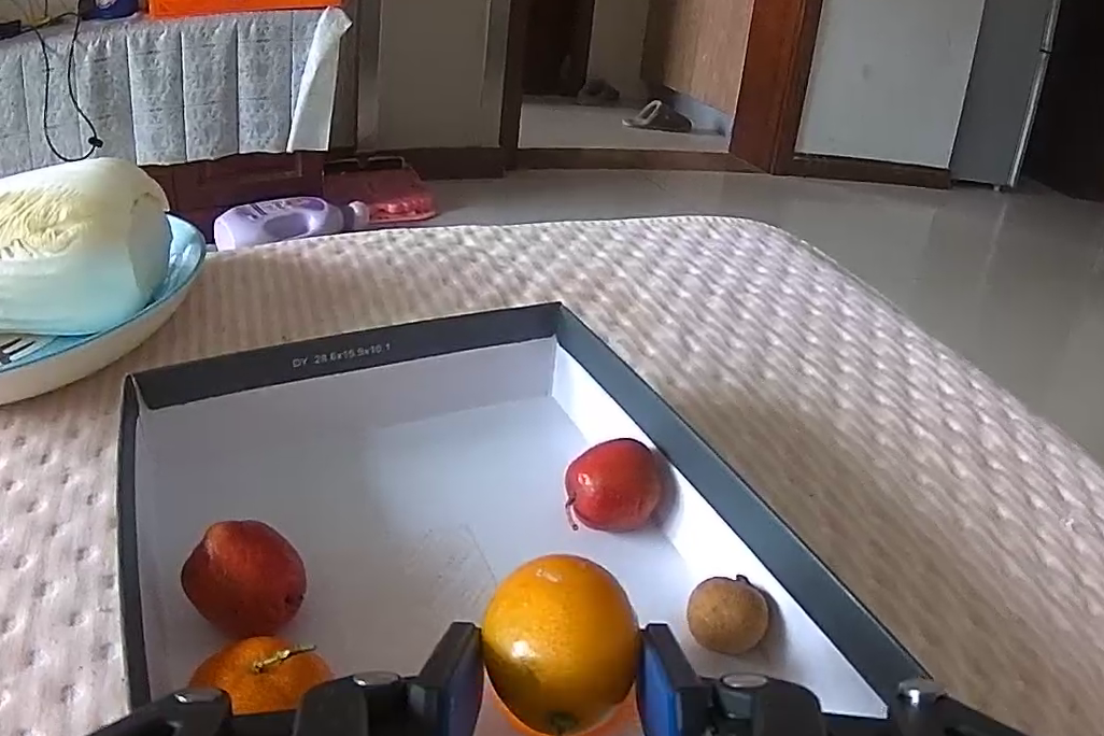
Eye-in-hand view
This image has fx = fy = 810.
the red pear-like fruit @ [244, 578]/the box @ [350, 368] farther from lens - The box
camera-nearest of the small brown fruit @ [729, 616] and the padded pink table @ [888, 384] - The small brown fruit
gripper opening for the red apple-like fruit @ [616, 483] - 31 mm
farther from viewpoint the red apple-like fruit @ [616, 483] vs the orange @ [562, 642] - The red apple-like fruit
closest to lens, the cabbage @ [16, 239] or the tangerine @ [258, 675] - The tangerine
